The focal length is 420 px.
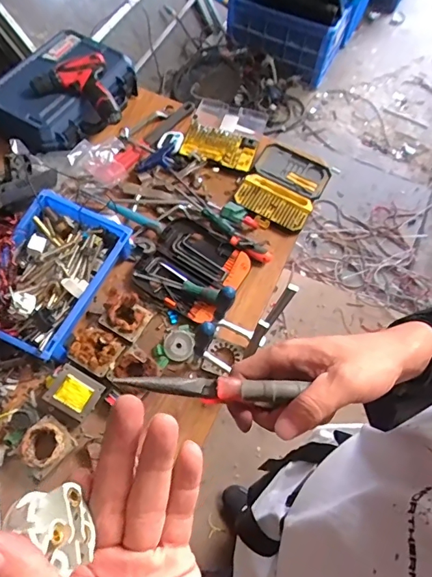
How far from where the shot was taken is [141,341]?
903mm

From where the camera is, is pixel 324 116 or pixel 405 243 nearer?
pixel 405 243

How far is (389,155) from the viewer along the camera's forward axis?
2.53 meters

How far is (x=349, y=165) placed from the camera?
2.38 metres

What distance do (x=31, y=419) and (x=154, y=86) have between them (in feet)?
6.66

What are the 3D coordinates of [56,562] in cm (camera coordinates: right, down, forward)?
(-6.3, 10.8, 16.6)

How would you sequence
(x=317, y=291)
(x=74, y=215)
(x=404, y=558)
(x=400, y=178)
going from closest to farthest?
(x=404, y=558) → (x=74, y=215) → (x=317, y=291) → (x=400, y=178)

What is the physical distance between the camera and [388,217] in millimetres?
2186

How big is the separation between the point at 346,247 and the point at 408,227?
405mm

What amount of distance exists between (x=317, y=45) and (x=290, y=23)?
20.6 centimetres

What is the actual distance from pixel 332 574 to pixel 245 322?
0.61 meters

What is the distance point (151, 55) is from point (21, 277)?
5.764 ft

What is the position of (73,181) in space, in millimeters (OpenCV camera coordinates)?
(-336, -252, 990)

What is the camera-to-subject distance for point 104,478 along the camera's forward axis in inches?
7.42

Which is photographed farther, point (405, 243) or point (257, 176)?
point (405, 243)

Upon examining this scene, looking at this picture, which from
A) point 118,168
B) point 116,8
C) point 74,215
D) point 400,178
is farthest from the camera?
point 400,178

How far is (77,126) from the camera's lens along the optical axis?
1.04m

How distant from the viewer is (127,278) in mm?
932

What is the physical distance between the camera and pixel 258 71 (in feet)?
7.93

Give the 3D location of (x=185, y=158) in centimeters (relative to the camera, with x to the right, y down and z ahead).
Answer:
(-7.9, -33.1, 107.1)

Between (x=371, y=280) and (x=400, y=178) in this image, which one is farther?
(x=400, y=178)

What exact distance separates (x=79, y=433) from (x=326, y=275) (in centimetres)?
140.8

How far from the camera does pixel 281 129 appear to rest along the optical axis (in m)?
2.45
